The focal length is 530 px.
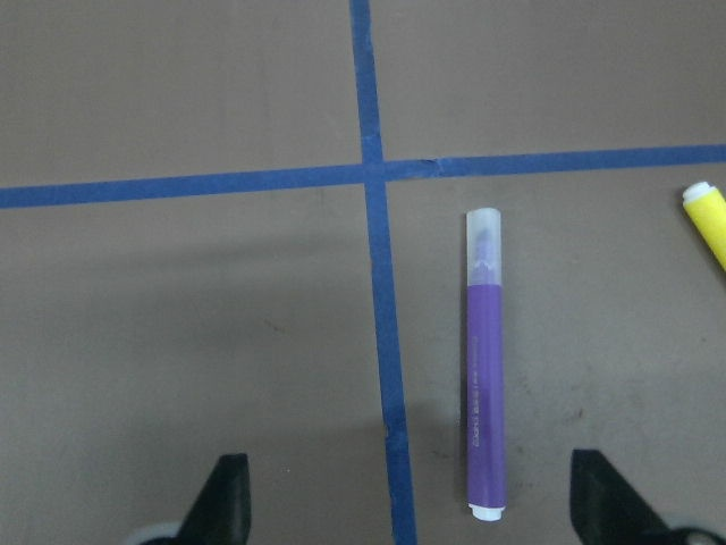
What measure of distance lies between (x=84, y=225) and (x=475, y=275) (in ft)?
0.556

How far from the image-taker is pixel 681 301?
23.6 centimetres

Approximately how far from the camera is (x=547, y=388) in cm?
22.7

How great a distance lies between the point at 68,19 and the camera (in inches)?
9.46

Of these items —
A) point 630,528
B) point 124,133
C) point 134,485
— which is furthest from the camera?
point 124,133

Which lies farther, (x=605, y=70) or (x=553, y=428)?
(x=605, y=70)

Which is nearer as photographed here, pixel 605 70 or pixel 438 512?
pixel 438 512

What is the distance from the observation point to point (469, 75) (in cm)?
24.6

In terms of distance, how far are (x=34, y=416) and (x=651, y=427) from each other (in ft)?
0.845

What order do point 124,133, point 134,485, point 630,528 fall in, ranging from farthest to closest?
1. point 124,133
2. point 134,485
3. point 630,528

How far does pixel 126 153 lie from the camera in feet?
0.764

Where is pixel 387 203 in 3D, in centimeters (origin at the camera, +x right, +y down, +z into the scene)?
(0.7, -3.0, 23.6)

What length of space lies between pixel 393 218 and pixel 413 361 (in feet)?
0.207

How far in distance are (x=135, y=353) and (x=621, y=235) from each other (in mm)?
218

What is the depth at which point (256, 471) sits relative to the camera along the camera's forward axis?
8.53 inches

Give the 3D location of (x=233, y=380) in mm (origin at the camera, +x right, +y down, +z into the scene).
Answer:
(-58, 45, 222)

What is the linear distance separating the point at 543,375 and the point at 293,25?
0.636ft

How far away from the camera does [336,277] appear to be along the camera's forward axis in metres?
0.230

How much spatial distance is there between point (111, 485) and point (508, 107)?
0.773 feet

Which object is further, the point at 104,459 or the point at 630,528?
the point at 104,459

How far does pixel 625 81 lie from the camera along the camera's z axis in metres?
0.250

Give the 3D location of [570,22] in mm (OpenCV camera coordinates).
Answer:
(95, -120, 253)

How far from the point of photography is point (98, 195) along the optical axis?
22.9cm
